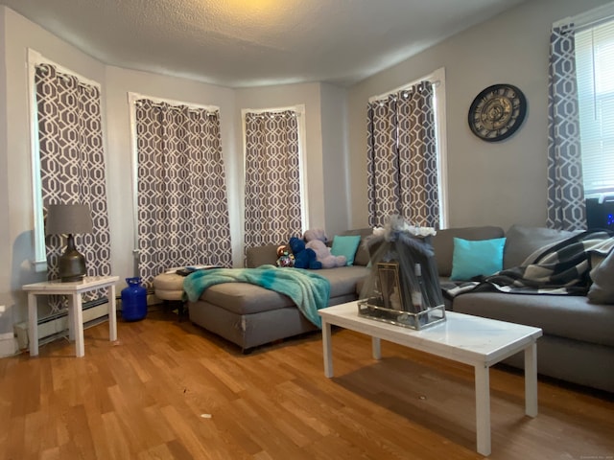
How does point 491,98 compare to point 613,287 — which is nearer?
point 613,287

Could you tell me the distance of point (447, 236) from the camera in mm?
3289

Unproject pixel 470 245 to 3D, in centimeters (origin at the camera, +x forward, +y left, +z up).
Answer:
(295, -132, -13)

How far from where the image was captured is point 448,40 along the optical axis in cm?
360

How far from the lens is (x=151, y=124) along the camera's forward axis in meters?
4.16

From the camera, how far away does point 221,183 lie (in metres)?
4.56

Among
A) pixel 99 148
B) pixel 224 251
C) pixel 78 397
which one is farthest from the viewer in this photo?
pixel 224 251

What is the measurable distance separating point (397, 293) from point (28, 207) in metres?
3.02

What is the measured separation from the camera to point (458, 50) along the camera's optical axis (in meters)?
3.52

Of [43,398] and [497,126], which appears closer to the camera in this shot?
[43,398]

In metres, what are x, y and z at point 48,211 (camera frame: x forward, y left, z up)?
(2.92, 2.07, 0.15)

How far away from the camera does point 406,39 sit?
358 cm

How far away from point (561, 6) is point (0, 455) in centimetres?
440

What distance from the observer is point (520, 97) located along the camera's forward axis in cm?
305

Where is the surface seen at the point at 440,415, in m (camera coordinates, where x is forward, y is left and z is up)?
(1.74, -0.64, -0.89)

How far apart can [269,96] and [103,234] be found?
8.48ft

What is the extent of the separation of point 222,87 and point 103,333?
3.16 metres

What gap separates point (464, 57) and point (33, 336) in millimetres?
4409

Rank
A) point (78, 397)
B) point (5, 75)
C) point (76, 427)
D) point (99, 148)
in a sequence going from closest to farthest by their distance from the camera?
point (76, 427)
point (78, 397)
point (5, 75)
point (99, 148)

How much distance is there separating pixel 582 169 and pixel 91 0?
3.93m

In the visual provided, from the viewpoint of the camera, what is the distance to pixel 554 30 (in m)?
2.80

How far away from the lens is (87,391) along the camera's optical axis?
7.06ft
